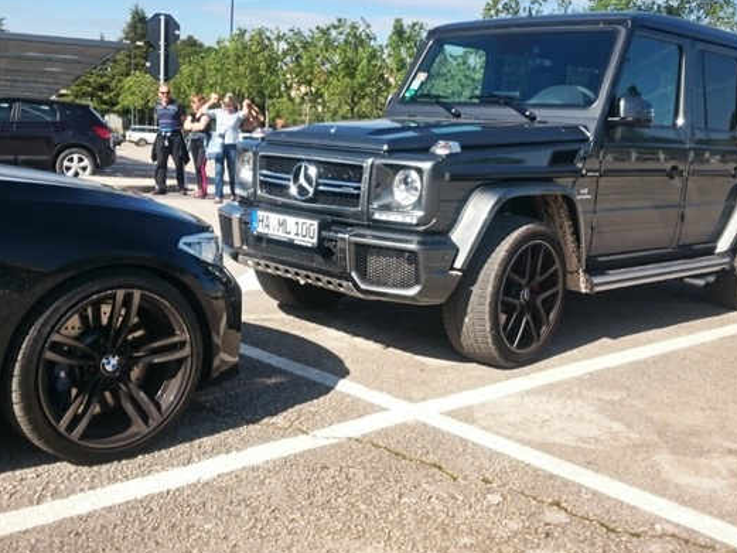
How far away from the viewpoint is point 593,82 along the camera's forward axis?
5551 mm

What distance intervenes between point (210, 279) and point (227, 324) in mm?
213

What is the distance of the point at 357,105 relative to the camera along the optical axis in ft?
110

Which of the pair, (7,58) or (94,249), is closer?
(94,249)

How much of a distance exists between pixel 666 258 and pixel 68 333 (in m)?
4.38

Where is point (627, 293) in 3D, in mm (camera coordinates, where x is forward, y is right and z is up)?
(7683, 2243, -147)

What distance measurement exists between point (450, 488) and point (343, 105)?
103 feet

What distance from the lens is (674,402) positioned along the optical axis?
4.63 m

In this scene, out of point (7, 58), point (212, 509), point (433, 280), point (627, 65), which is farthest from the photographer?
point (7, 58)

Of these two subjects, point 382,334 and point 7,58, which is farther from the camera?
point 7,58

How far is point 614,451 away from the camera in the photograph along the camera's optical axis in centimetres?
387

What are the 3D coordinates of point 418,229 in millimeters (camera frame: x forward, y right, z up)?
(4514, 252, 237)

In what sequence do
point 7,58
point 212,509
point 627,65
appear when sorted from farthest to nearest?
1. point 7,58
2. point 627,65
3. point 212,509

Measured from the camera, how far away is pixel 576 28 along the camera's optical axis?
19.0 ft

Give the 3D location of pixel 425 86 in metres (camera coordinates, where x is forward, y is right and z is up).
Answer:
(6.29, 0.40, 1.34)

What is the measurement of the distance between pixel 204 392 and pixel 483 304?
1.51 metres

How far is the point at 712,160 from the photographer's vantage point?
6.45 metres

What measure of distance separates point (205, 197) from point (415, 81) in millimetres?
8331

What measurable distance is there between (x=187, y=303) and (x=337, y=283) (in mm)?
1285

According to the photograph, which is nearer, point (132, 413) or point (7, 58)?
point (132, 413)

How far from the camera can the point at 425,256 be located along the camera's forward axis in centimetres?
443

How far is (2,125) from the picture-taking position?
49.3 ft

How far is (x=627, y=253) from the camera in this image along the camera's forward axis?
5.88m
